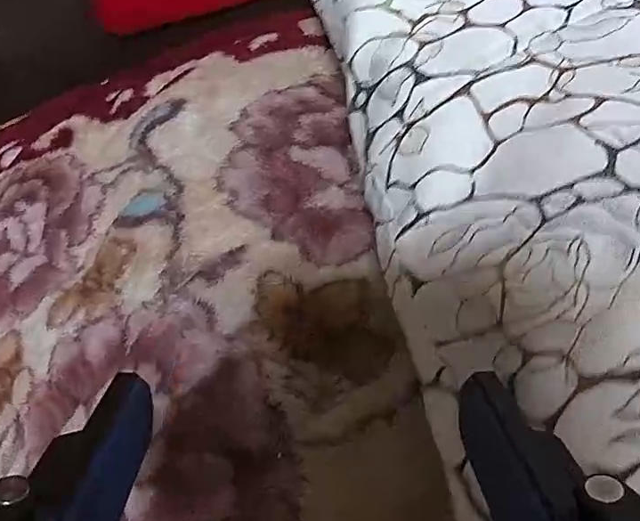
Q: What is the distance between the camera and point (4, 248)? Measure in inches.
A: 11.9 inches
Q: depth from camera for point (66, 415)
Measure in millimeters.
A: 218 millimeters
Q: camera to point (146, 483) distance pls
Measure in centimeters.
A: 18.6 centimeters
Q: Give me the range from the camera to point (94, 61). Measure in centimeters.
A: 40.4 centimeters
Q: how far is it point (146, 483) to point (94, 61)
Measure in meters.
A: 0.352 meters
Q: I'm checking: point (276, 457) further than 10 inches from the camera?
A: nope
